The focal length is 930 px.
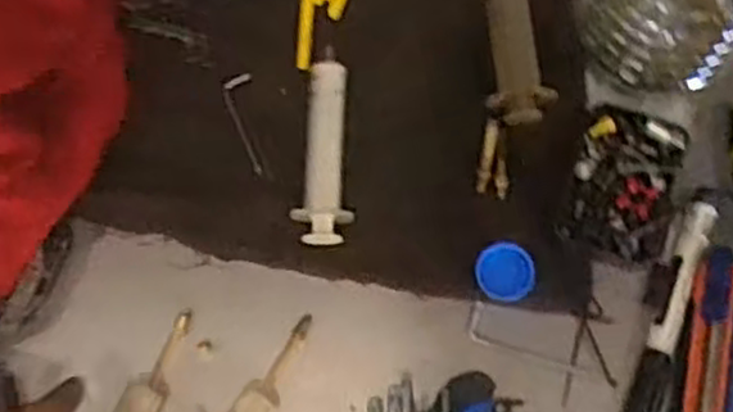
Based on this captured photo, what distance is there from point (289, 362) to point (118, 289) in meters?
0.111

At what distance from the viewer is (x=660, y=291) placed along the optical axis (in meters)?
0.519

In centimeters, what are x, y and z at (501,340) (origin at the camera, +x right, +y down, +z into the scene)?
(7.6, 7.6, 52.6)

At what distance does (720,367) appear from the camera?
0.494 m

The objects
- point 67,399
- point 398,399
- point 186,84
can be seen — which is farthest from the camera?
point 186,84

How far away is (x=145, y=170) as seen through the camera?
0.562 meters

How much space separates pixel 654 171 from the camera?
20.70 inches

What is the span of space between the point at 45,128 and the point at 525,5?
0.290 meters

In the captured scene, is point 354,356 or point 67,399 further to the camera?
point 354,356

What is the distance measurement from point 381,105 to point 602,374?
200mm

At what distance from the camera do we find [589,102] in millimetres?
556

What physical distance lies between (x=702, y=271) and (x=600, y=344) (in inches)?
2.74

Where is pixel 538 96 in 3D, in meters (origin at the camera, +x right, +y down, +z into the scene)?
(0.101, -0.064, 0.546)

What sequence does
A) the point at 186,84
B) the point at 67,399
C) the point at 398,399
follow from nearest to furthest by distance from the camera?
the point at 67,399 < the point at 398,399 < the point at 186,84

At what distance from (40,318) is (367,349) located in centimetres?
19.1

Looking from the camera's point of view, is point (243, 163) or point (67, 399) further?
point (243, 163)

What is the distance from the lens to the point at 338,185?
0.541m

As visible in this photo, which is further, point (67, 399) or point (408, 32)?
point (408, 32)

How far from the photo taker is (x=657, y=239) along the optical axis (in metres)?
0.526

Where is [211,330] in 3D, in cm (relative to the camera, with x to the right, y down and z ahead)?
(-8.9, 7.1, 53.5)

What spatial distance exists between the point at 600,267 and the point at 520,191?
0.063m

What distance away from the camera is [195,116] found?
0.566 meters

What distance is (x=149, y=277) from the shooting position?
547 mm
